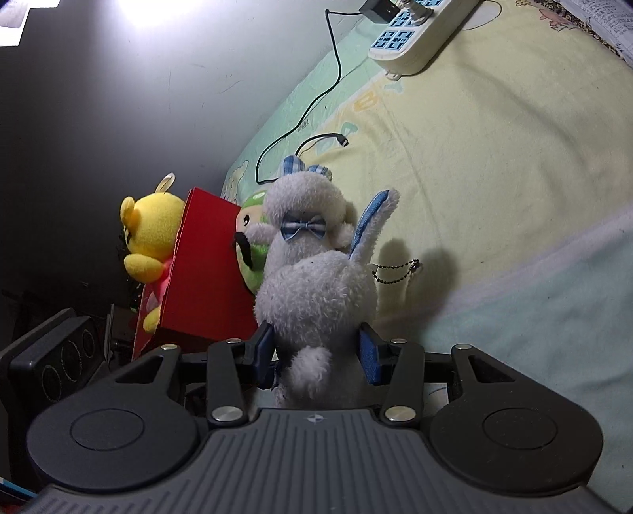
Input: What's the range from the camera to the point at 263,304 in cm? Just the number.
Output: 13.6
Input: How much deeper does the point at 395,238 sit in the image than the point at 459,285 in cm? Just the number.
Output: 6.0
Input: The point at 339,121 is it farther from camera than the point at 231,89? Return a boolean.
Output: False
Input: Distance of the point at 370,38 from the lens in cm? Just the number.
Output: 40.1
